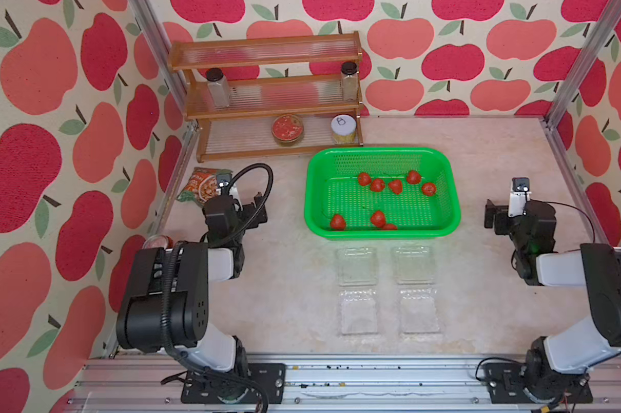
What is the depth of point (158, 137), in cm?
106.5
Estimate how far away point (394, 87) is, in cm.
118.8
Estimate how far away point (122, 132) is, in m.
0.901
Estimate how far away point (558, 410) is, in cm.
72.9
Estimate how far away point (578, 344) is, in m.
0.578
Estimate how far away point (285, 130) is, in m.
1.138
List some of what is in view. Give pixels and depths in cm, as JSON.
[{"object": "red gold round tin", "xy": [287, 129], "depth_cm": 113.8}, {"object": "spice jar on shelf", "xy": [349, 75], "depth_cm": 100.2}, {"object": "wooden shelf rack", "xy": [247, 97], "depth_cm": 116.8}, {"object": "left spice jar", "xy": [216, 78], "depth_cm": 98.4}]
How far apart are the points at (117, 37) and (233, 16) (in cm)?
28.0
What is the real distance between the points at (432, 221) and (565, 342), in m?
0.424
